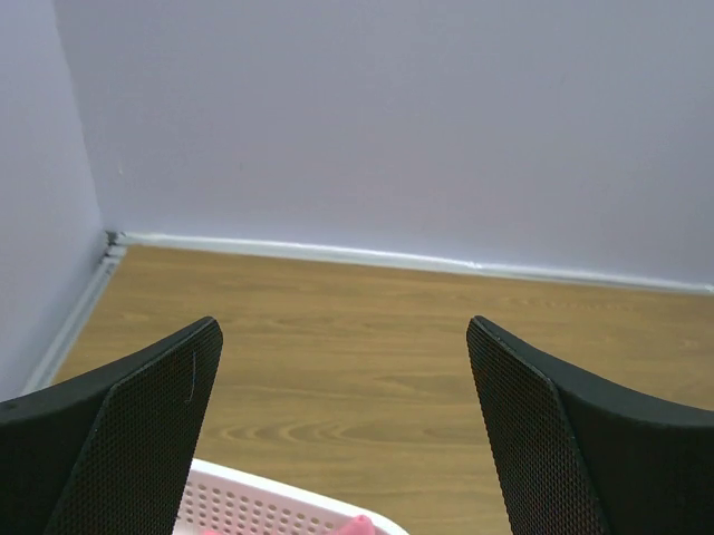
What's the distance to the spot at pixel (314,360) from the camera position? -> Its depth is about 55.1 cm.
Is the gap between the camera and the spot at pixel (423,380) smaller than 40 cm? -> No.
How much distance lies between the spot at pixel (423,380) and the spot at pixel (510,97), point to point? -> Somewhere around 42.2 cm.
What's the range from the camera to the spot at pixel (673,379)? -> It's about 63.5 cm away.
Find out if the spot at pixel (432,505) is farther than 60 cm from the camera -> No.
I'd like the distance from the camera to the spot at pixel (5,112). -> Roughly 45.2 cm.
